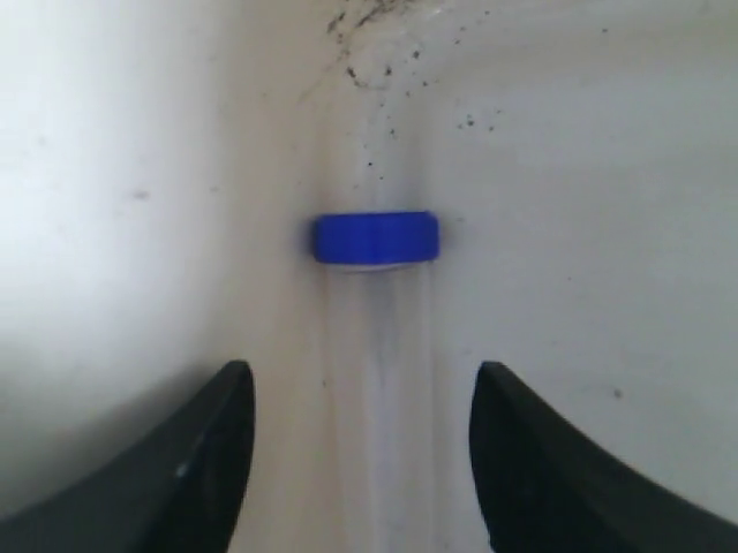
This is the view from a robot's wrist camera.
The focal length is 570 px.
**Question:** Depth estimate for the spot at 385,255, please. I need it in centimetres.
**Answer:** 13.2

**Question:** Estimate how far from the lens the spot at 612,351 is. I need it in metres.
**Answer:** 0.144

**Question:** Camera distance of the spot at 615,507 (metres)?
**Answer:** 0.069

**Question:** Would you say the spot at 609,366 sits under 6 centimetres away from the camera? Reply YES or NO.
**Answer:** NO

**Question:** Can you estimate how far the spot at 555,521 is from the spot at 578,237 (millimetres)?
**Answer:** 84

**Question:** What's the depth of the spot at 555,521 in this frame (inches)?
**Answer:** 3.0

